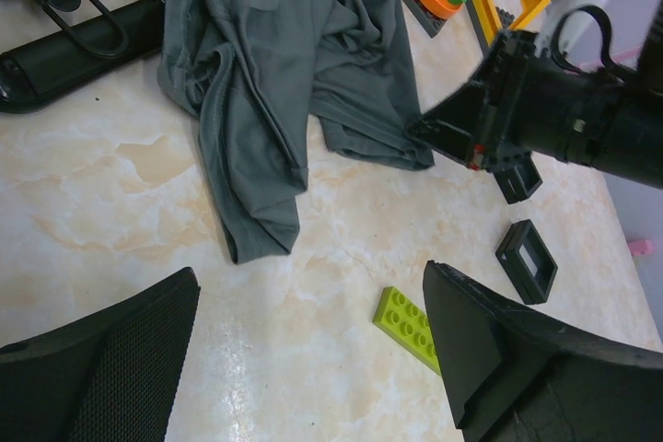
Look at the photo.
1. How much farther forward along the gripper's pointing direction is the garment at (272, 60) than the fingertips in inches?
7.0 inches
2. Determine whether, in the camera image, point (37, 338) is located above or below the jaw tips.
below
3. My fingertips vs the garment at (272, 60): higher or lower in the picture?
lower
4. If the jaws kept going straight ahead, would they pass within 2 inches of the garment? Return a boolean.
true
